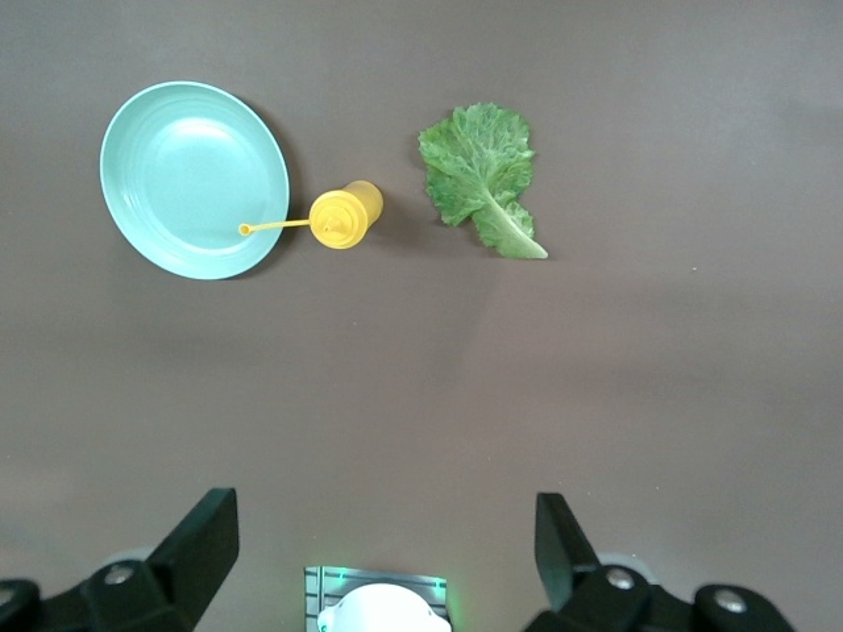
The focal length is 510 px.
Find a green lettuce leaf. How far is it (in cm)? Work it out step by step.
Position in the image: (478, 154)
Edges: (471, 105), (489, 245)
Size in pixels = √((489 - 471)² + (245 - 105)²) = 141 px
Real size ≈ 14.0 cm
Depth = focal length · real size / size in pixels = 510 · 14.0 / 141 = 50.6 cm
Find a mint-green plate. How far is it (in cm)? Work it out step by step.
Position in the image: (191, 163)
Edges: (194, 83), (194, 278)
Size in pixels = 278 - 83 = 195 px
Real size ≈ 19.8 cm
Depth = focal length · real size / size in pixels = 510 · 19.8 / 195 = 51.8 cm
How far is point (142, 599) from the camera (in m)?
0.099
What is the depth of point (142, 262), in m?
0.579
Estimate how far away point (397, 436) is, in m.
0.633
